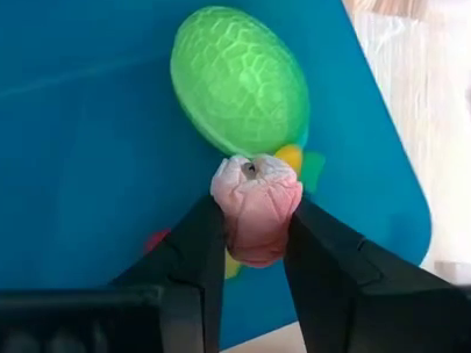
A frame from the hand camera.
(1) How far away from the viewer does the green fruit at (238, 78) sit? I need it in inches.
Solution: About 5 inches
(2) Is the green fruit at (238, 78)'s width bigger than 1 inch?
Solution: Yes
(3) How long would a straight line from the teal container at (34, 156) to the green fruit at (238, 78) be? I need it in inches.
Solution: About 4 inches
